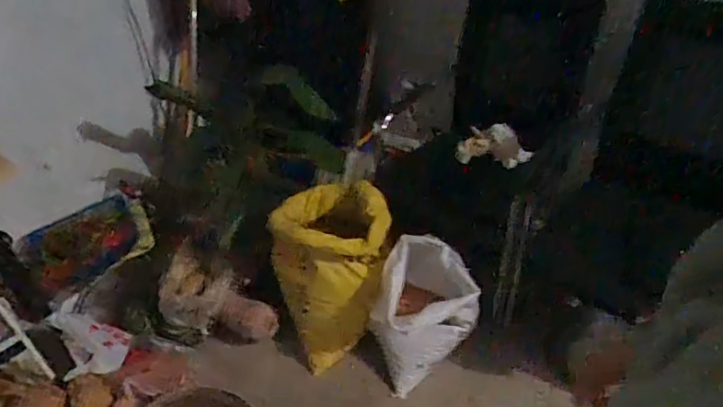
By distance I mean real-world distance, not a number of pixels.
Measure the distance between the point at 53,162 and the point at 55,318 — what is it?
1.540 ft

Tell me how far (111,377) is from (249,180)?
69.6 centimetres

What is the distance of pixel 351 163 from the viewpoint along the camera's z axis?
1.567 metres

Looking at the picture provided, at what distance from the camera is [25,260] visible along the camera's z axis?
1.465 metres

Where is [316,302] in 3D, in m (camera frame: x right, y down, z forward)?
(-0.127, 0.281, 1.521)

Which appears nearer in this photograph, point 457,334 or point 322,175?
point 457,334

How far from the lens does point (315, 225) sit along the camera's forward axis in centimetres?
158.4

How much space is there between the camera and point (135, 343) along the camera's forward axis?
1592 mm

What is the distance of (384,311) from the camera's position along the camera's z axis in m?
1.491

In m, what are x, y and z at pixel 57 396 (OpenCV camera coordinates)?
(-0.860, 0.545, 1.517)

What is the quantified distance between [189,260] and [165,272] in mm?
85

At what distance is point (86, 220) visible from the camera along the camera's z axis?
5.490 feet

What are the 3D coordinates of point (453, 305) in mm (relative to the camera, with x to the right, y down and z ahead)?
(241, 265, 1396)

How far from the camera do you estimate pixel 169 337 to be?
5.333 ft

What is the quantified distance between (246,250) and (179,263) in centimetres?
22.1

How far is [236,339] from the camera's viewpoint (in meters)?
1.656

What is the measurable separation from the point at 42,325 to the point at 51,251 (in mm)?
208

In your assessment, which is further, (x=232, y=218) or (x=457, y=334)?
(x=232, y=218)

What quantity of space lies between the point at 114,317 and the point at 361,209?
2.639ft

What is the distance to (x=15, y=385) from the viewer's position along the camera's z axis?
4.918 ft

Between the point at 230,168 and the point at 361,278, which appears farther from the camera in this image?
the point at 230,168
